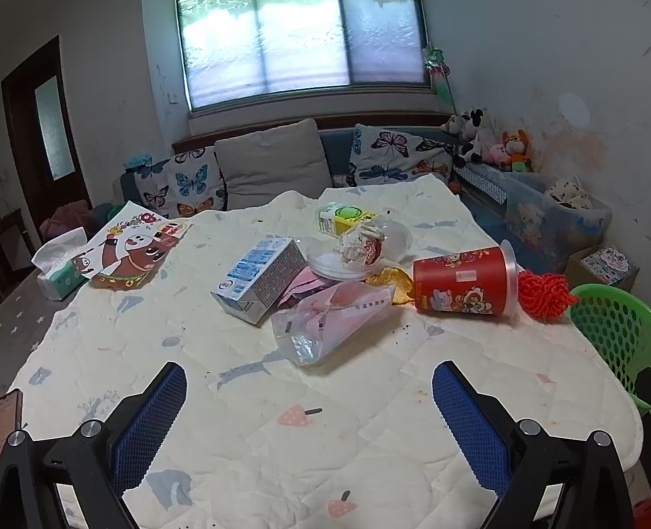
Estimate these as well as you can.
From the viewpoint of this photo, the point at x=395, y=156 is 159.0 cm away.
The point at x=354, y=525 and the point at x=253, y=114 are 255.2 cm apart.
The distance between the lens and the point at x=221, y=525 is 14.8 cm.
The image puts the point at x=354, y=525 at a depth of 15.1 cm.
A string stretched from the point at x=221, y=525 to the point at x=110, y=476 would measure 16.9 cm.
